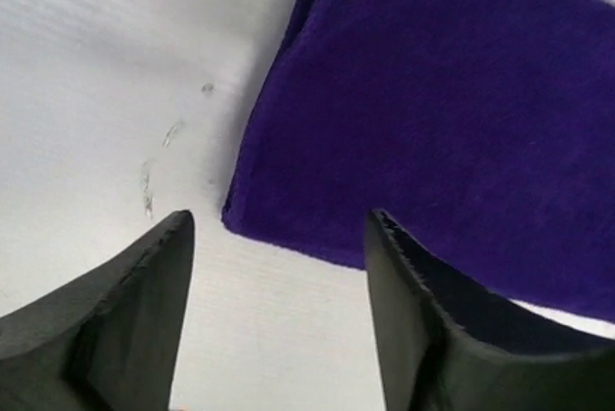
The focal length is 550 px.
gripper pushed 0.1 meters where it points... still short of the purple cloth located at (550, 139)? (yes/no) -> No.
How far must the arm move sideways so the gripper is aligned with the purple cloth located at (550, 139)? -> Right by 11.1 centimeters.
